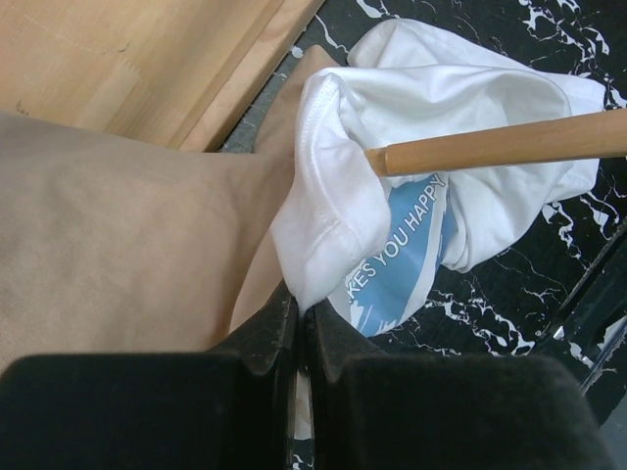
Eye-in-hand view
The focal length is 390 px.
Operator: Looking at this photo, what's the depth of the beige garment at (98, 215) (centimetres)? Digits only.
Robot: 17.9
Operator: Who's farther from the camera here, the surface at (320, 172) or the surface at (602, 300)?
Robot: surface at (602, 300)
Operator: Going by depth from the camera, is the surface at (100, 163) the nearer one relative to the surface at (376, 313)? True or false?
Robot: true
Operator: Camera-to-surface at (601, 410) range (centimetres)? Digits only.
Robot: 42.2
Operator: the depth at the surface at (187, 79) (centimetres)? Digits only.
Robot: 31.5
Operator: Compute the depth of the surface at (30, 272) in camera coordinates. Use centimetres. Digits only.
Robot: 14.7
